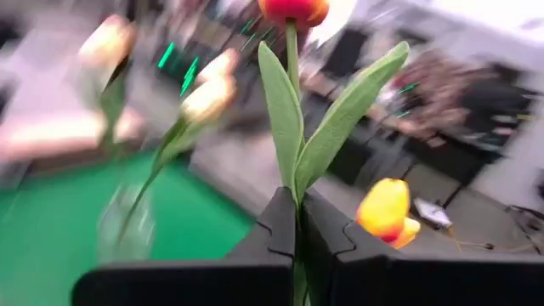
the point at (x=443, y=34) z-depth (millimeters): 2759
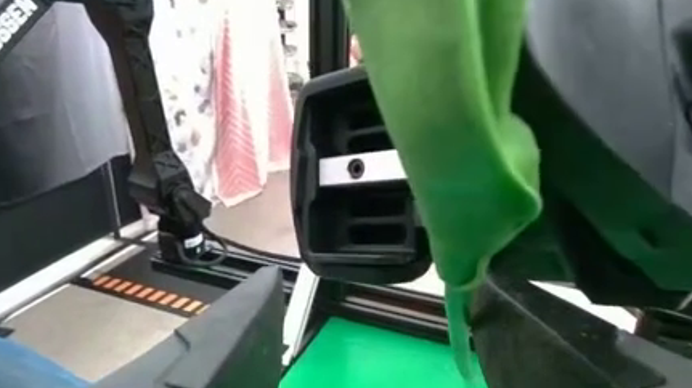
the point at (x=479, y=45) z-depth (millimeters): 68
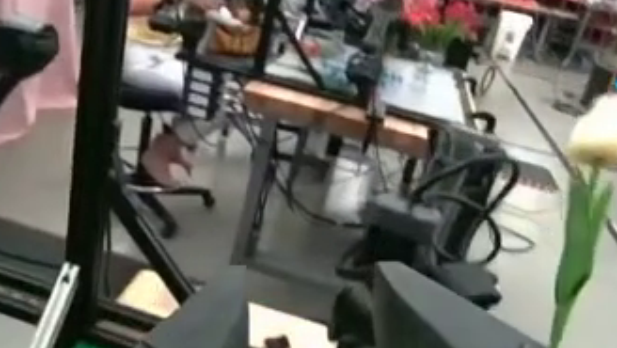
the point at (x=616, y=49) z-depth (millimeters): 5342
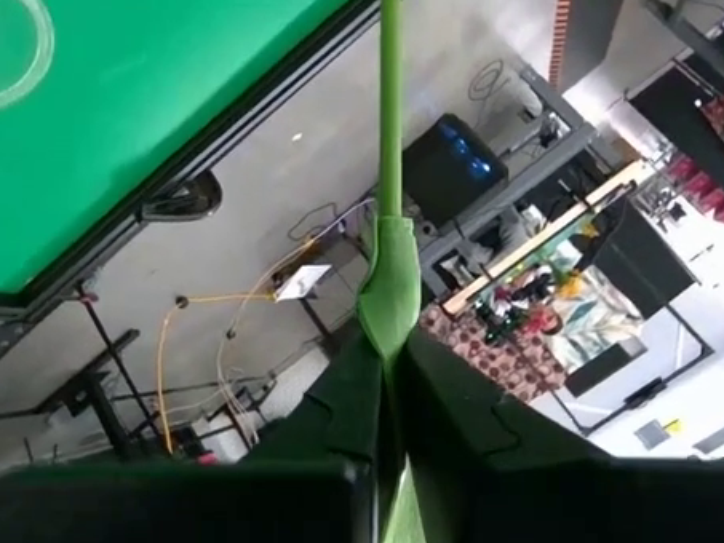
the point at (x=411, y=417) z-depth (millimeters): 89
